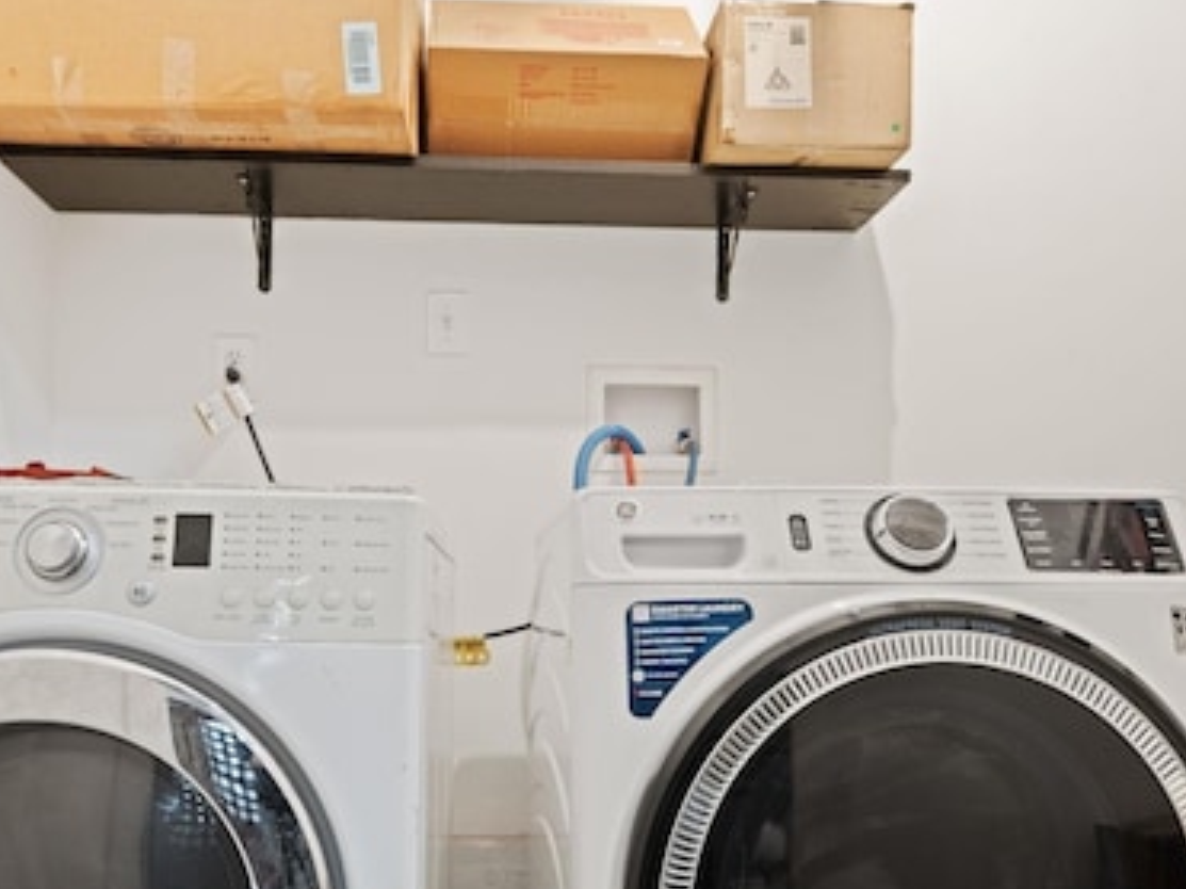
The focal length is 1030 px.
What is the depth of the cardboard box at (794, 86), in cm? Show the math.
Endpoints: (706, 84), (913, 84)
Actual size ≈ 30.9 cm
Apparent size = 913 - 706 = 207 px
Depth = focal length · actual size / apparent size = 1030 · 30.9 / 207 = 153.8 cm
